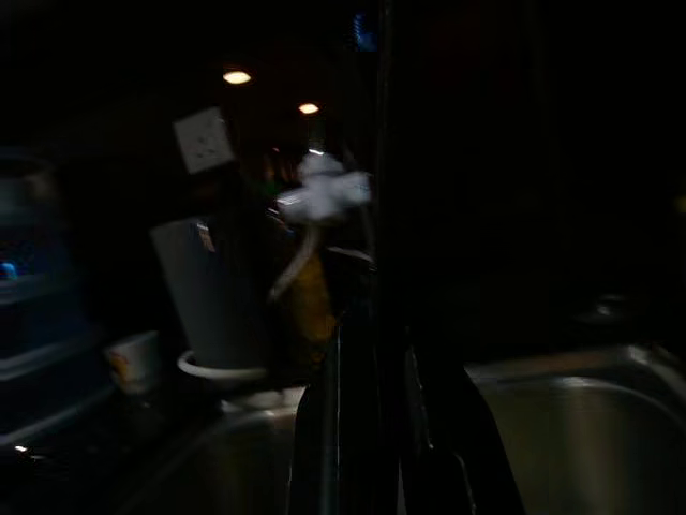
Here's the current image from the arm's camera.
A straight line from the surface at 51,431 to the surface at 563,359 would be sixty-four centimetres long.
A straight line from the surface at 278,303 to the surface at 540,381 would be thirty-four centimetres long.
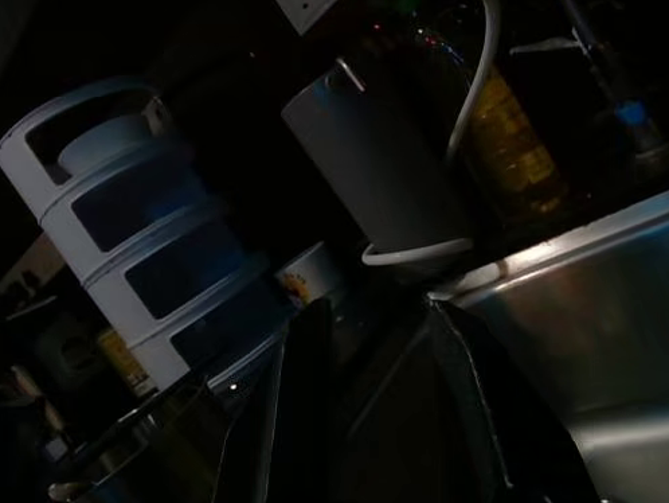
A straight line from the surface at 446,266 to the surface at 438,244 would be four centimetres long.
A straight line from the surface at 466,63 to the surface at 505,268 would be twenty centimetres long.
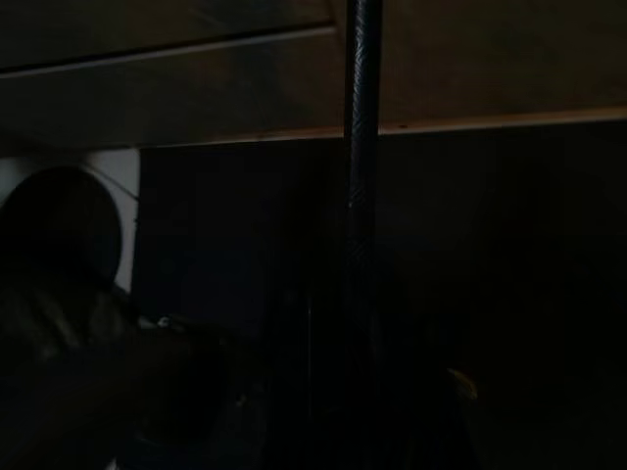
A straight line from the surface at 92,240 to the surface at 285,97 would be fifty-four centimetres long.
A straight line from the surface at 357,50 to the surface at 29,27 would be forty-four centimetres long.
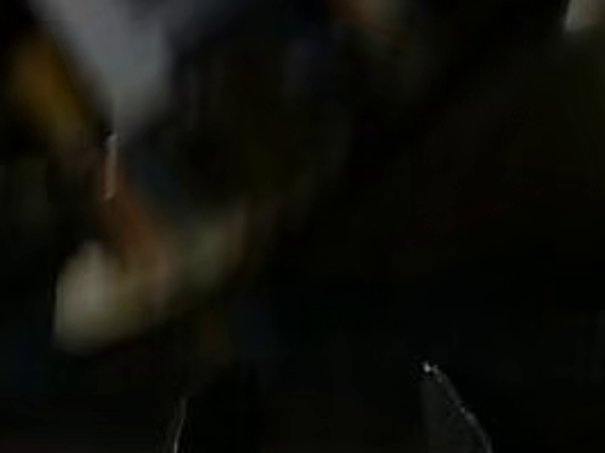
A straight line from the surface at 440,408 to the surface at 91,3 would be eighty-three centimetres long.
